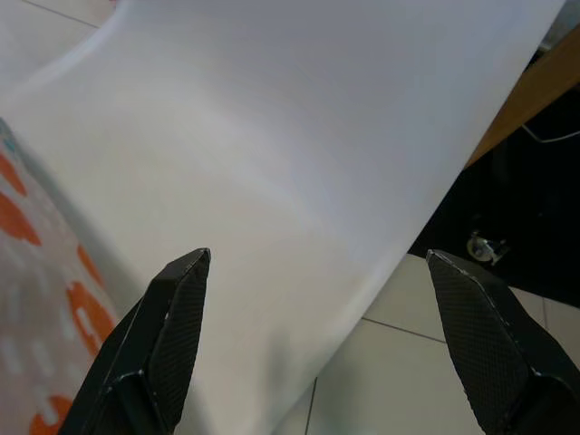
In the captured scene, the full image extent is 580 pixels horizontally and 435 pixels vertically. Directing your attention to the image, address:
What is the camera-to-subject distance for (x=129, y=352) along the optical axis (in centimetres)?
7.0

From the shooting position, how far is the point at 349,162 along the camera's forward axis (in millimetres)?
358

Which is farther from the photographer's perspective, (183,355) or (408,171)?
(408,171)

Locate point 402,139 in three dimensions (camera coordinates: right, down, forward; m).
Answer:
(0.101, -0.065, 0.319)

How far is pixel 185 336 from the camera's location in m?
0.087

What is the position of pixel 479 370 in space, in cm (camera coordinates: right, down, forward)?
(4.4, 3.5, 8.3)

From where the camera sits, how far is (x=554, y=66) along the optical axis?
409 mm

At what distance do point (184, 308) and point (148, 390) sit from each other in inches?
0.85

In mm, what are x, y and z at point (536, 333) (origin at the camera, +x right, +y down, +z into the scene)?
(50, 24, 74)

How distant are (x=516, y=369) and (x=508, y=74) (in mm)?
251

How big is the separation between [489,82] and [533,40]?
0.033 metres

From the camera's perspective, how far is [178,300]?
0.083 metres

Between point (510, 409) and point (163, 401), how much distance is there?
2.69 inches

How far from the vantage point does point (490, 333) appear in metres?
0.080

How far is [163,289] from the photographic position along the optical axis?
85mm

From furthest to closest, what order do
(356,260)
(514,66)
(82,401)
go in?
(356,260)
(514,66)
(82,401)

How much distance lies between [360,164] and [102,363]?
310mm

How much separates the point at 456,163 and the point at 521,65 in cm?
8.2

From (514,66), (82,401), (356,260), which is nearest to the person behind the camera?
(82,401)

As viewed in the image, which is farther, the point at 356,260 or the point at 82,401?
the point at 356,260

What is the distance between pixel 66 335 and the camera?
18.6cm

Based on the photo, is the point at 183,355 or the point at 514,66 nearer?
the point at 183,355

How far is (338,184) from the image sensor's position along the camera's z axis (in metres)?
0.370
